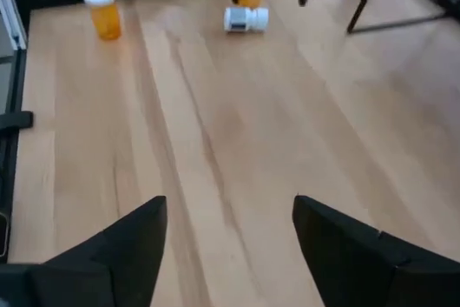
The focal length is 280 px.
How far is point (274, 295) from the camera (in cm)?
26.2
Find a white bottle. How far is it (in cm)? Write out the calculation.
Pixel: (245, 20)
Endpoints: (224, 19), (267, 19)
Span in pixels = 267 - 224 = 43 px
True span: about 6.9 cm
Distance = focal length * true span / span in pixels = 280 * 6.9 / 43 = 44.9 cm
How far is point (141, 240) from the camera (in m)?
0.075
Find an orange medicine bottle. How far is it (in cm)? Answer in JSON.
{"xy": [106, 17], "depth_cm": 42.7}
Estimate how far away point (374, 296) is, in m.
0.063
